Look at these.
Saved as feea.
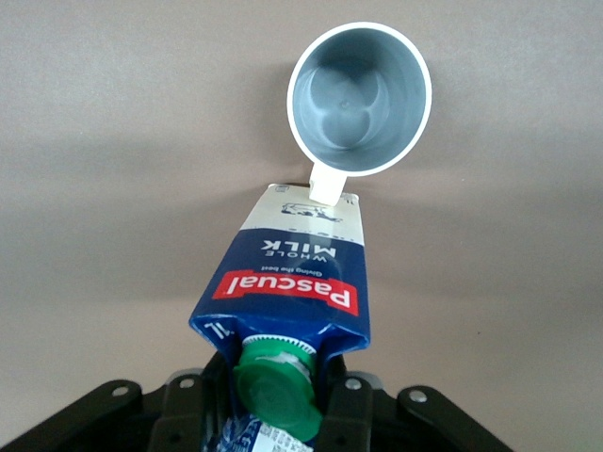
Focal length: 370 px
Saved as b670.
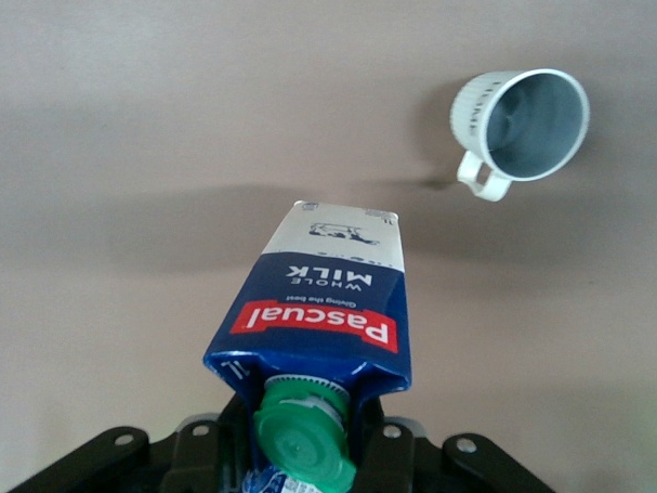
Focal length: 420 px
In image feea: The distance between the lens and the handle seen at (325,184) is 22.9 cm.
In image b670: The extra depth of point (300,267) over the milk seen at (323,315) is 3.0 cm.
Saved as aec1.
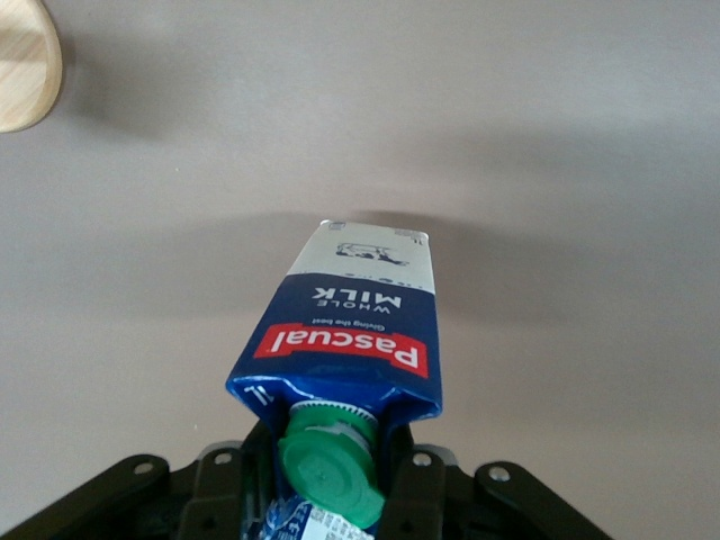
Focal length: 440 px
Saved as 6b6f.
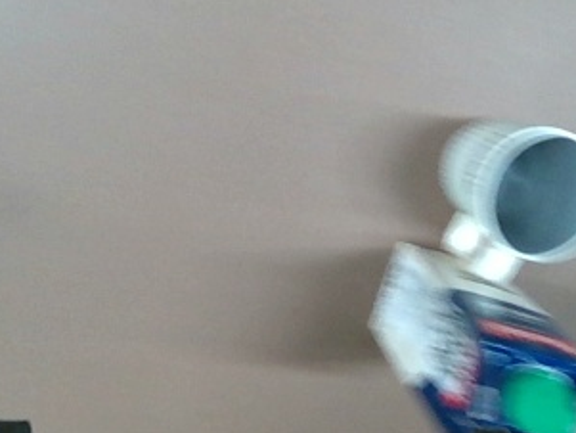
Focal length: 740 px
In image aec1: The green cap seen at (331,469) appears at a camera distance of 12.4 cm.
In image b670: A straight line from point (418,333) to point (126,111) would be 39.6 cm long.
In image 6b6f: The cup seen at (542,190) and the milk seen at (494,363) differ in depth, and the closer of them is the milk.
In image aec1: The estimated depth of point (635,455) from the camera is 44.1 cm.
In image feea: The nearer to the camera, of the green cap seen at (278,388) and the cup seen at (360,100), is the green cap.
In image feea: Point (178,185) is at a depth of 32.0 cm.
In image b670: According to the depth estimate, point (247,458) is 13.6 cm from the camera.
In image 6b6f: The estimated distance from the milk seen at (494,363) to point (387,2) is 27.0 cm.
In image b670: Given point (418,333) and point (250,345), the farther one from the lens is point (418,333).
